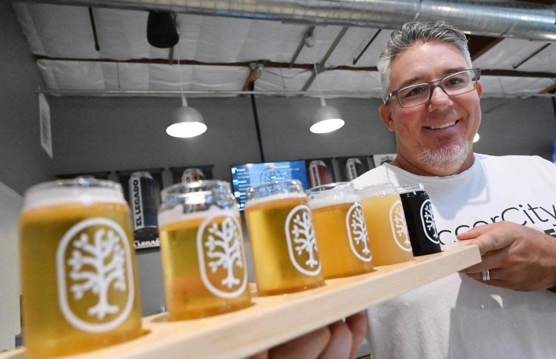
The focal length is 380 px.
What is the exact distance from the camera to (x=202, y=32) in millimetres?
3830

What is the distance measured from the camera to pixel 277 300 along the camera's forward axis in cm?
54

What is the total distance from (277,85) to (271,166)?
1189mm

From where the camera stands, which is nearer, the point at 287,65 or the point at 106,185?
the point at 106,185

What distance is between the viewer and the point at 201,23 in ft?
12.0

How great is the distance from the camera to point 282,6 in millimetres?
2846

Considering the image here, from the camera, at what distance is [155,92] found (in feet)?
14.9

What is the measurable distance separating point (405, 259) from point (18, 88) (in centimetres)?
358

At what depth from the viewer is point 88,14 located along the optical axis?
335 centimetres

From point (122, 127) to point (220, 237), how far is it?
15.9ft

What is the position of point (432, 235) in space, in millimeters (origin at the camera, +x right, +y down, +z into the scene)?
(381, 137, 933)

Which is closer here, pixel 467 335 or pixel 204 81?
pixel 467 335

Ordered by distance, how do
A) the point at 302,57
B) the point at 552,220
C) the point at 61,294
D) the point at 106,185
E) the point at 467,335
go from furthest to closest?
the point at 302,57
the point at 552,220
the point at 467,335
the point at 106,185
the point at 61,294

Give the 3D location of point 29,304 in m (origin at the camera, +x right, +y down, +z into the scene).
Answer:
(-0.27, 0.14, 0.41)

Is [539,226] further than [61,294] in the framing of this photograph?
Yes

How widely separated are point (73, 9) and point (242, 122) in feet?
8.51

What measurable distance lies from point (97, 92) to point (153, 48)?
1.02 m

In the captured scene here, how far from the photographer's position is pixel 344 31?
13.3 feet

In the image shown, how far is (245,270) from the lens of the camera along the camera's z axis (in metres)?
0.56

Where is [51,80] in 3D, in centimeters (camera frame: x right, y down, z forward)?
(-258, -113, 431)

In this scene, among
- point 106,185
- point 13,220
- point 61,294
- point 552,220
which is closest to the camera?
point 61,294

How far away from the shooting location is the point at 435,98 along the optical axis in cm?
139

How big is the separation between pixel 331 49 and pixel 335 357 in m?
4.23
